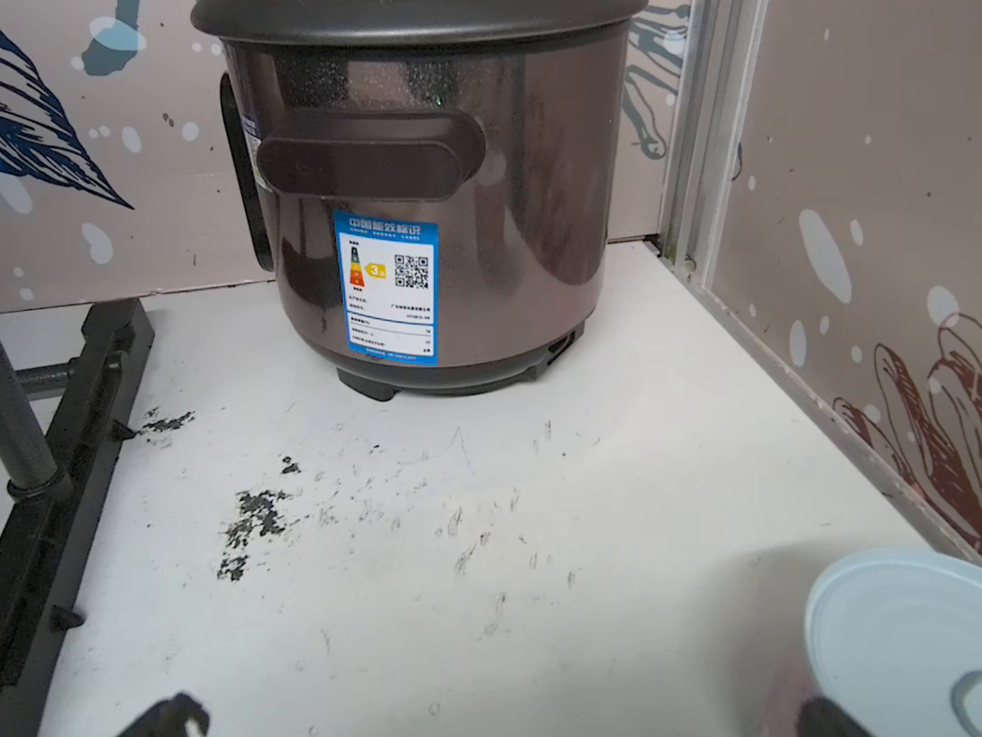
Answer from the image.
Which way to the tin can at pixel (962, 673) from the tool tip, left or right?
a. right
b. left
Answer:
a.
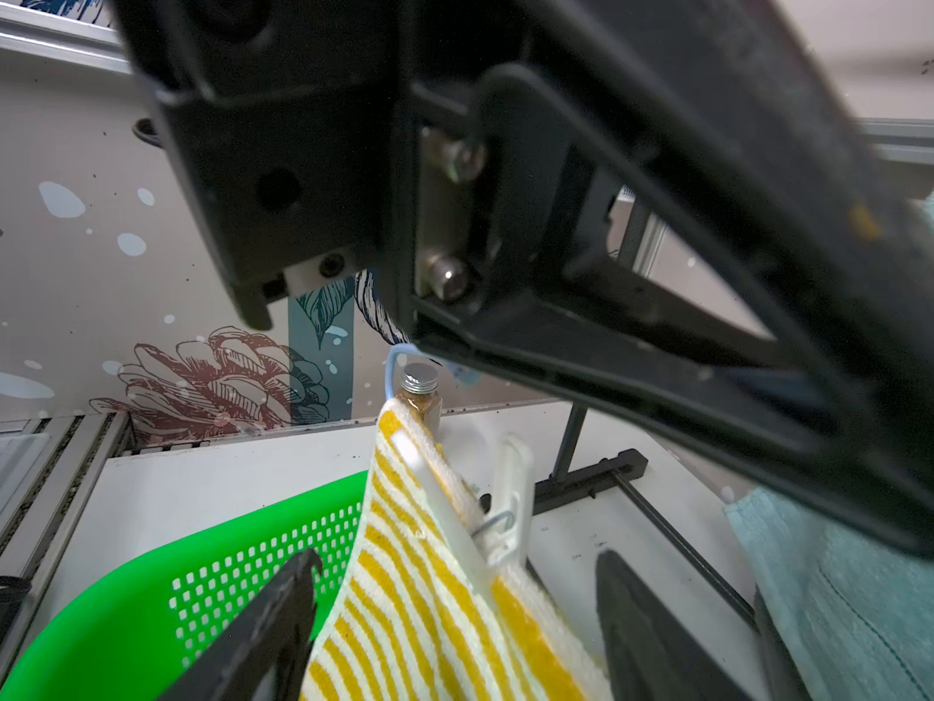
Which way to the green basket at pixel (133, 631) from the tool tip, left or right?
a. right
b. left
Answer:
b.
